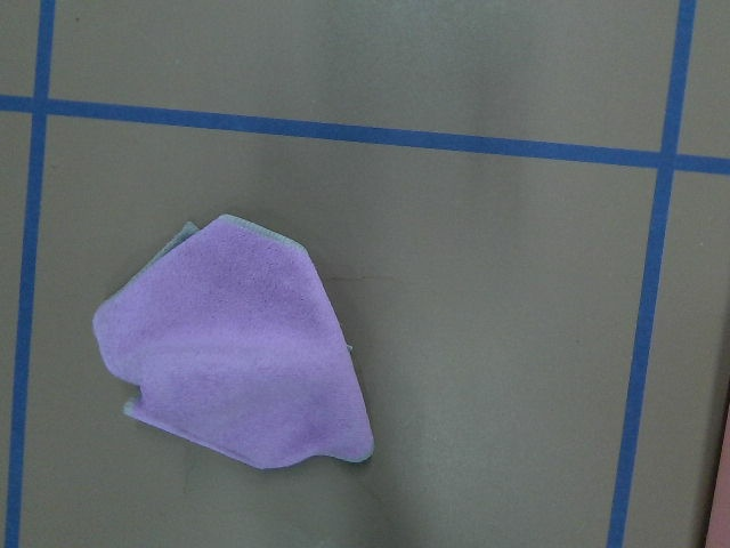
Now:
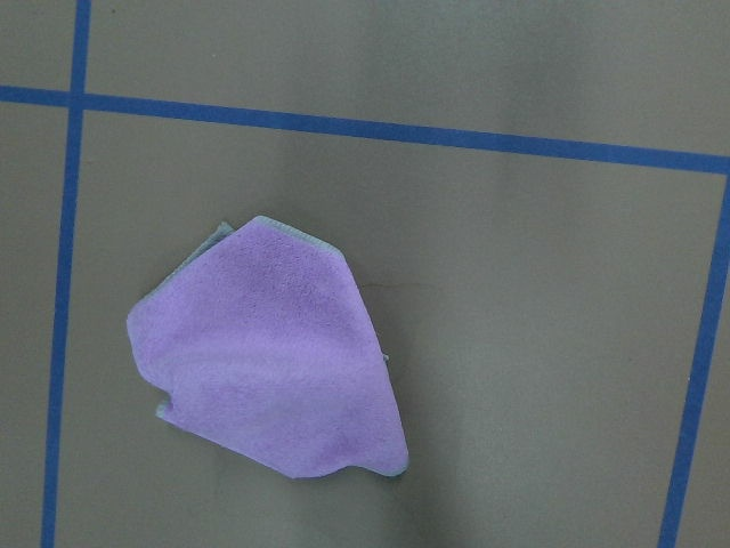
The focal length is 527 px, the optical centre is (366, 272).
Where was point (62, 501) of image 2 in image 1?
[27, 506]
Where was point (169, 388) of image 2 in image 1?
[138, 378]
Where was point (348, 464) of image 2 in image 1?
[315, 452]
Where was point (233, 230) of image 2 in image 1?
[198, 229]
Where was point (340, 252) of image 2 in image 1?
[304, 248]
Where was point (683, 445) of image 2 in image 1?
[629, 421]
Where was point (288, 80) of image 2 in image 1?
[250, 85]
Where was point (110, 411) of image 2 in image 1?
[76, 412]
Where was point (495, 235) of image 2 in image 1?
[450, 229]
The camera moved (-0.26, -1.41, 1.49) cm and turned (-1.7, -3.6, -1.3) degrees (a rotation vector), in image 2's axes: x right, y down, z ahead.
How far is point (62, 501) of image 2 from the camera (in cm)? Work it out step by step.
In image 1: (27, 506)
Lens distortion: small
Without the rotation = (27, 506) rotated by (1.7, 3.6, 1.3) degrees = (71, 472)
Parallax in y = 472 - 501 = -29 px
Pixels from centre = 472 - 272 = 200 px
Depth = (focal length * move down - pixels from centre * move ahead) / parallax = (527 * (-1.41) - 200 * 1.49) / (-29) = (-743.07 - 298) / (-29) = -1041.07 / (-29) = 35.9 cm
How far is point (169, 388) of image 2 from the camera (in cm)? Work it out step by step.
In image 1: (138, 378)
Lens distortion: small
Without the rotation = (138, 378) rotated by (1.7, 3.6, 1.3) degrees = (175, 355)
Parallax in y = 355 - 388 = -33 px
Pixels from centre = 355 - 272 = 83 px
Depth = (focal length * move down - pixels from centre * move ahead) / parallax = (527 * (-1.41) - 83 * 1.49) / (-33) = (-743.07 - 123.67) / (-33) = -866.74 / (-33) = 26.3 cm
